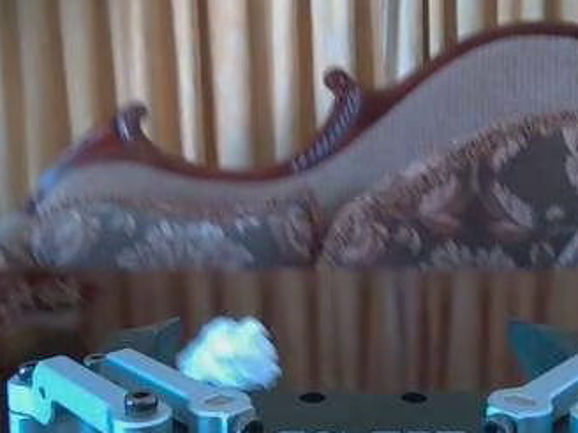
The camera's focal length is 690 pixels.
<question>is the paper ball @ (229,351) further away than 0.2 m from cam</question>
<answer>yes</answer>
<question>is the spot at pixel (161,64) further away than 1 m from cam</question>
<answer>yes</answer>
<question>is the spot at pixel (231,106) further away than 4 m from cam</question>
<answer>no</answer>
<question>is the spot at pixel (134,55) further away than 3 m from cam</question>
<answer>no</answer>
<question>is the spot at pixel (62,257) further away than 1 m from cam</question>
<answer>yes</answer>
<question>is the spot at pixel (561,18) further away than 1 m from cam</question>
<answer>yes</answer>
